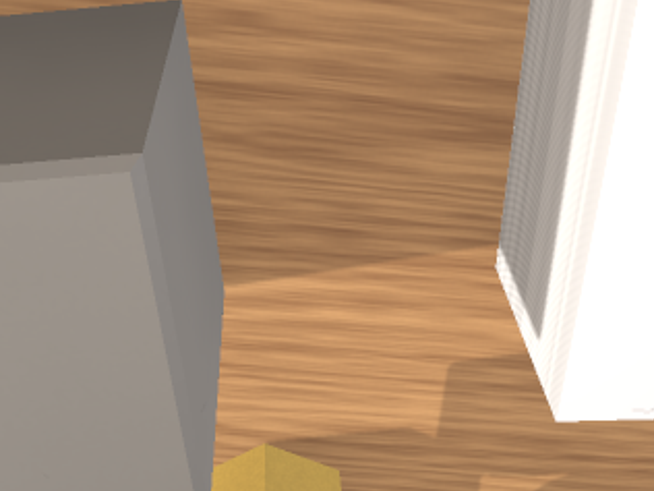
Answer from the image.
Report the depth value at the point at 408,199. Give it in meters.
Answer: 0.129 m.
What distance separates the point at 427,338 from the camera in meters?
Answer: 0.143 m.
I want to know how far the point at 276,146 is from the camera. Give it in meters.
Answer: 0.123 m.
